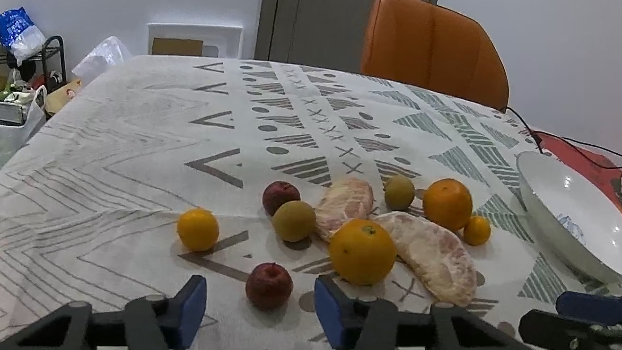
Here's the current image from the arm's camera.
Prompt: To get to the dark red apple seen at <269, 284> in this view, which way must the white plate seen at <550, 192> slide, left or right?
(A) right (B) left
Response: (B)

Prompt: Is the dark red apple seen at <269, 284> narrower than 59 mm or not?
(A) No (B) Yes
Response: (B)

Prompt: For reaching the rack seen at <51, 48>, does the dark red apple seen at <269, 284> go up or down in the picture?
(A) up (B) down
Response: (A)

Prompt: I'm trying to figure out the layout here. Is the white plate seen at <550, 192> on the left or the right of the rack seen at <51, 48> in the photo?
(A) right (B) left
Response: (A)

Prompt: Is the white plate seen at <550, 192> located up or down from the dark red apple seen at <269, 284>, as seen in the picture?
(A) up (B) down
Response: (A)

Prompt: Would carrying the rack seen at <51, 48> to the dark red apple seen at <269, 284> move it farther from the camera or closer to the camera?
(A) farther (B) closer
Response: (B)

